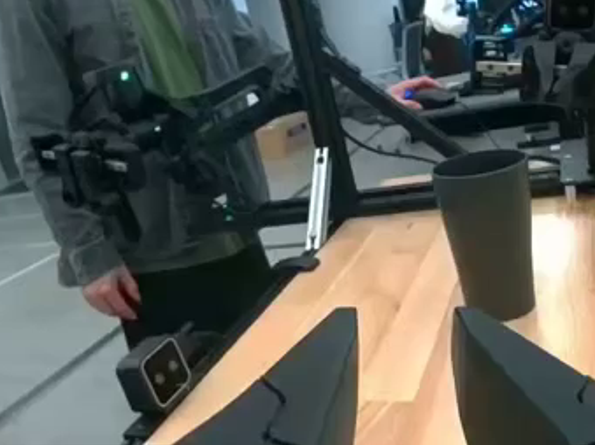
point x=539, y=202 z distance from camera: 687 millimetres
point x=523, y=111 z distance from camera: 1116 millimetres
the person at x=62, y=44 z distance from camera: 836 millimetres
